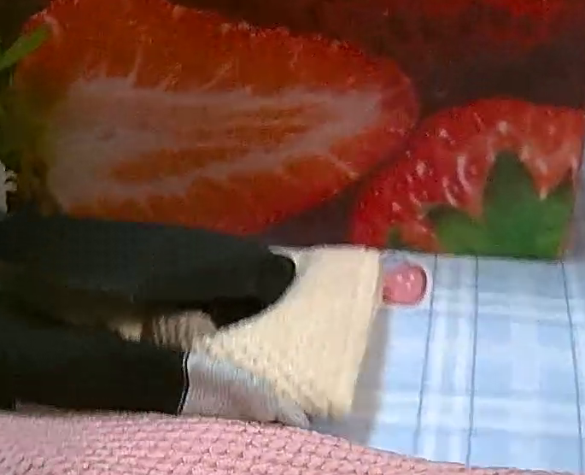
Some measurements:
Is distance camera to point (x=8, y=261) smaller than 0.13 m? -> no
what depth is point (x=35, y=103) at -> 235 mm
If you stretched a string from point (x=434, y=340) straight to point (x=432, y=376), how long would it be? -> 16 mm
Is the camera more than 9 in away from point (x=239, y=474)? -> no
